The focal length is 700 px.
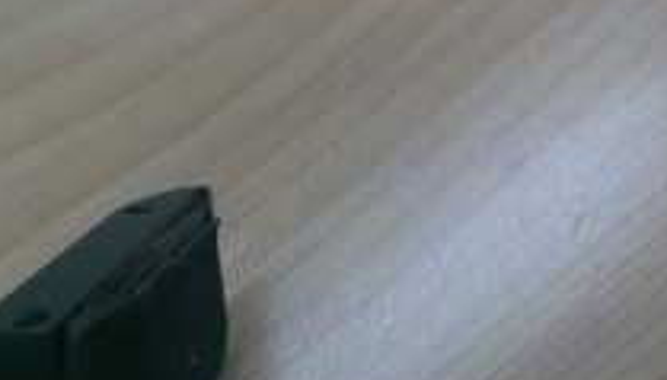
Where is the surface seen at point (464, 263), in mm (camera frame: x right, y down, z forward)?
(22, 12, 113)

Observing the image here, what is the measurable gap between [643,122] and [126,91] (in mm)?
95

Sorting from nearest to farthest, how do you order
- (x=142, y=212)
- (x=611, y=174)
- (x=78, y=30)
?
(x=142, y=212)
(x=611, y=174)
(x=78, y=30)

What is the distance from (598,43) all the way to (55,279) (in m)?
0.10

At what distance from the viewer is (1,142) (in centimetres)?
13.4

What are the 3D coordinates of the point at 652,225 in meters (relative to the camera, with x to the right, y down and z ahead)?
(0.055, 0.006, 0.113)

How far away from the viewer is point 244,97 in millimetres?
133

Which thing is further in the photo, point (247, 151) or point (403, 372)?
point (247, 151)

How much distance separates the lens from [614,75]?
0.13 meters

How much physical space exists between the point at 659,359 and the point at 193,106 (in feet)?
0.30

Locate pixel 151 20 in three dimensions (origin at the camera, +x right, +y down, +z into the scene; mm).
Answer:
(-34, -32, 144)

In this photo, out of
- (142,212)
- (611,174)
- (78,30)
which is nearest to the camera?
(142,212)

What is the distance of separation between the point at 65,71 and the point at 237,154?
3.8 centimetres

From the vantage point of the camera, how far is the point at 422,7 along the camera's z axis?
0.14m

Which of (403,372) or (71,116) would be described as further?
(71,116)

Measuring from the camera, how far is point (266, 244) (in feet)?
0.39

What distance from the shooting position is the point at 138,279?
0.08 metres

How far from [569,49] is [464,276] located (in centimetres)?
5.2

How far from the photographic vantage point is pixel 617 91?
0.415ft

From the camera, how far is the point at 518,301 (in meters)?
0.11

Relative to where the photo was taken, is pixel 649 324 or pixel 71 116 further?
pixel 71 116

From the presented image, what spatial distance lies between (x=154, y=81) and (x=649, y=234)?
0.307 ft

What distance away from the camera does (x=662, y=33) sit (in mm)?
132
